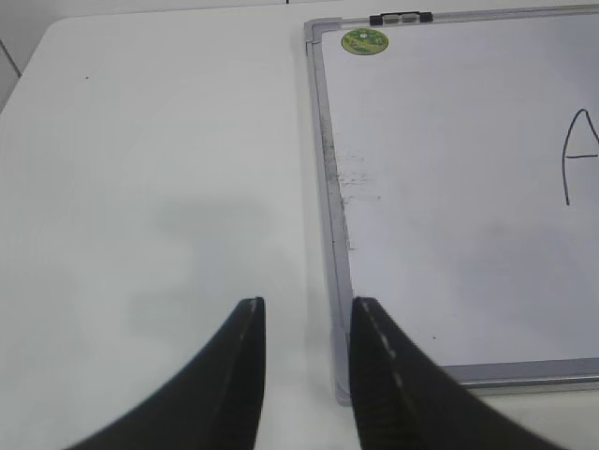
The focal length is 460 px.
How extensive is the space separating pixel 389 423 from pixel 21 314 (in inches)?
13.84

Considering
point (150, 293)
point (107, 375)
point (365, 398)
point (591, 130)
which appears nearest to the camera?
point (365, 398)

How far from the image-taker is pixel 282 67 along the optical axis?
0.531 metres

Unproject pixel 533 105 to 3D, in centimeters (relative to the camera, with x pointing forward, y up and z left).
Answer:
(46.3, 10.4, -23.4)

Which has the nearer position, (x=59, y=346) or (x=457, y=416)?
(x=457, y=416)

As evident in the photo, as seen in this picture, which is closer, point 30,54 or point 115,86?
point 115,86

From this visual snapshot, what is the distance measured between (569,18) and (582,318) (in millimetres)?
402

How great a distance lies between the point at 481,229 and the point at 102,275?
1.001 ft

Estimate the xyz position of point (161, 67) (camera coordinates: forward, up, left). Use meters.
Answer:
(0.541, 0.166, 0.161)

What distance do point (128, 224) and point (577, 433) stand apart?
0.357 meters

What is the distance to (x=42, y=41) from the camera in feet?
1.923

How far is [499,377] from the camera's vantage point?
11.90 inches

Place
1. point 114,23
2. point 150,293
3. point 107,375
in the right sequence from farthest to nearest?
point 114,23, point 150,293, point 107,375

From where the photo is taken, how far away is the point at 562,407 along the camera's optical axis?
11.47 inches

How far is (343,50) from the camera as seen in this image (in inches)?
21.20

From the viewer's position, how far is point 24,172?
0.442 meters

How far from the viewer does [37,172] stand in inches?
17.36

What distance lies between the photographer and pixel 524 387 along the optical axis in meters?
0.299

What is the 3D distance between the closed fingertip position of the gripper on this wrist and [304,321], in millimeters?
218

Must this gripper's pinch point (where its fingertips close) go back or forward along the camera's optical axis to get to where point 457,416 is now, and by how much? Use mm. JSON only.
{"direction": "back", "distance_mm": 52}

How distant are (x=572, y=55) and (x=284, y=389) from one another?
1.536 feet

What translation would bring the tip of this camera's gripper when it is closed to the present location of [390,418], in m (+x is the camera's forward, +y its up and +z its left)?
(-0.044, -0.003, -0.013)

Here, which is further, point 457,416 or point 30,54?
point 30,54

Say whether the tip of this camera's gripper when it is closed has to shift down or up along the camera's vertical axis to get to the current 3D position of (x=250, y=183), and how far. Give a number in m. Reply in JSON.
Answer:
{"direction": "up", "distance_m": 0.056}

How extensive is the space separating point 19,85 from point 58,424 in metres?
0.398

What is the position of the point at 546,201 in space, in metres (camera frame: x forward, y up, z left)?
(0.389, 0.007, -0.206)

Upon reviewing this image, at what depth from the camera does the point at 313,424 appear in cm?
29.0
